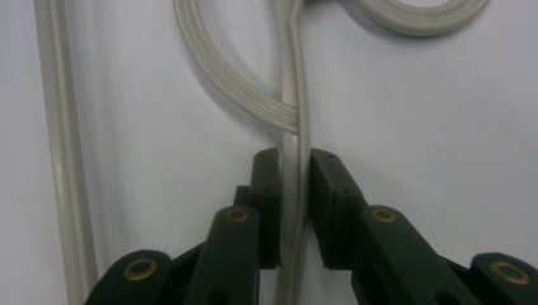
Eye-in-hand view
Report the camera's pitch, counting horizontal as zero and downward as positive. 81°
